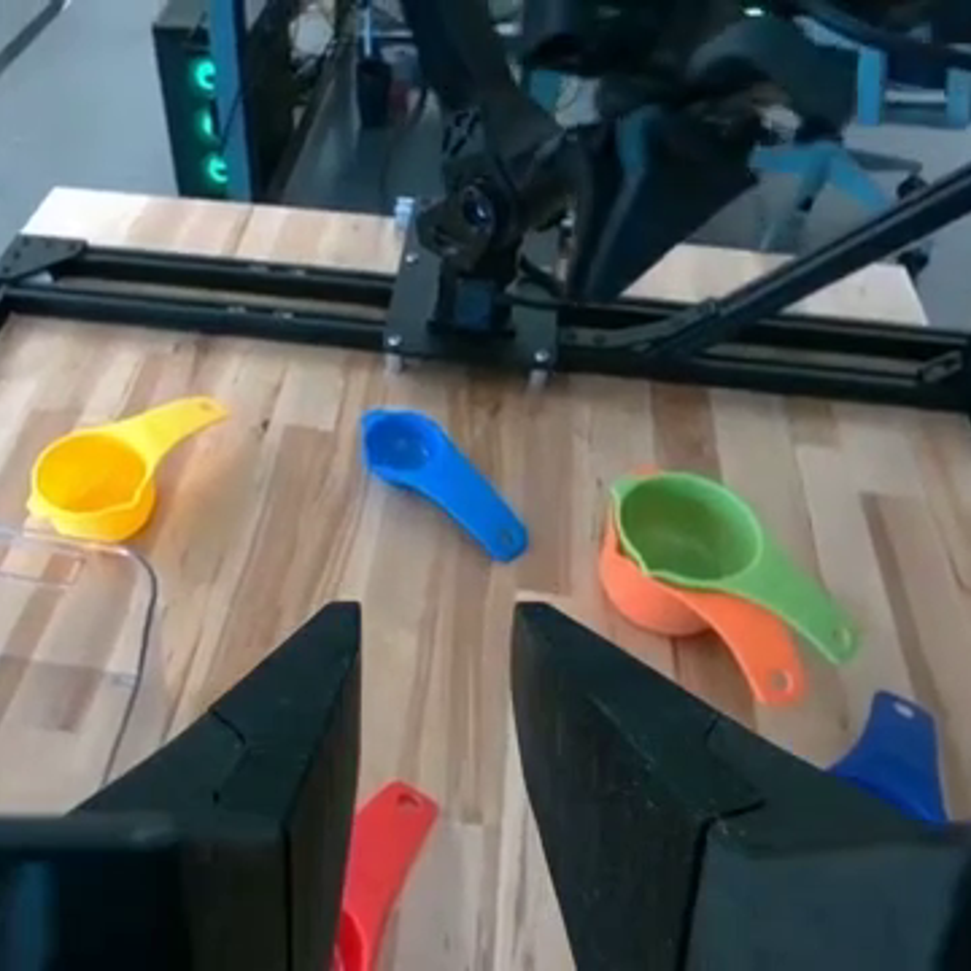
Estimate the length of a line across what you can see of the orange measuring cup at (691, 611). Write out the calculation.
Actual size: about 12.4 cm
Opposite edges: (599, 553), (805, 682)
Size in the image = sqrt((805 - 599)^2 + (682 - 553)^2) = 243 px
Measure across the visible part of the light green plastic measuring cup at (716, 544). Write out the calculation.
Actual size: about 12.5 cm
Opposite edges: (613, 496), (831, 598)
Size in the image = sqrt((831 - 613)^2 + (598 - 496)^2) = 241 px
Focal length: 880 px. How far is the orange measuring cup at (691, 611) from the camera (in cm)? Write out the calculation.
Depth = focal length * actual size / size in the image = 880 * 12.4 / 243 = 44.9 cm
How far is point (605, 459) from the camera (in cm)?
59.8
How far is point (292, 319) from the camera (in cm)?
67.5
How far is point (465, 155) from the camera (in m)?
0.55
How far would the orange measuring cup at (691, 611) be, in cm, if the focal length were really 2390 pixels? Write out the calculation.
Depth = focal length * actual size / size in the image = 2390 * 12.4 / 243 = 122.0 cm
